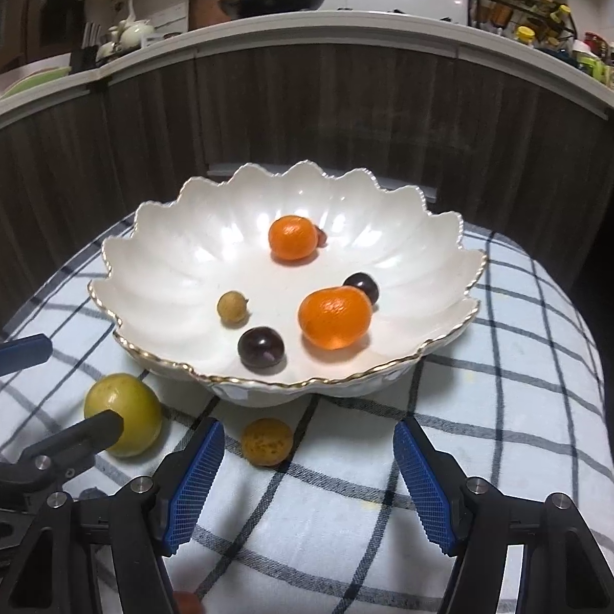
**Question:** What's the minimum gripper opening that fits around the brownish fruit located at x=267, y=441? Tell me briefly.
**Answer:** About 0.028 m.

